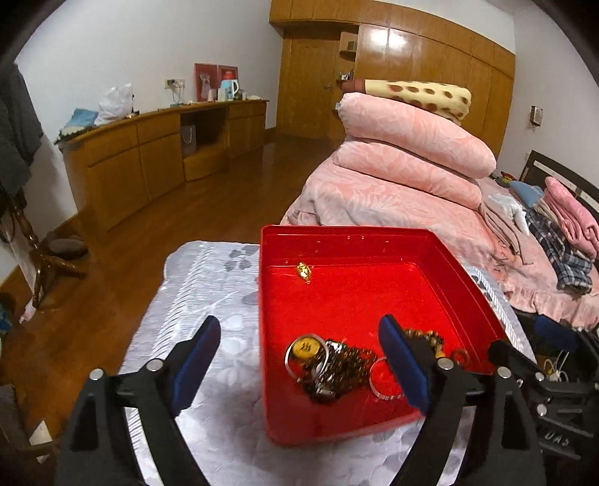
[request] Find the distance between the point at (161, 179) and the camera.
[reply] Roughly 1.31 meters.
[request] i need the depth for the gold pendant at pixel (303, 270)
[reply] I'd estimate 0.30 meters.
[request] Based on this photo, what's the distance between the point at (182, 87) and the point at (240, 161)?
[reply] Roughly 1.00 meters in a straight line.
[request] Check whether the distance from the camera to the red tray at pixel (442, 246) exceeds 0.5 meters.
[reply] No
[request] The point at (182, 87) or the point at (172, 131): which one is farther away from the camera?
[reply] My answer is the point at (182, 87).
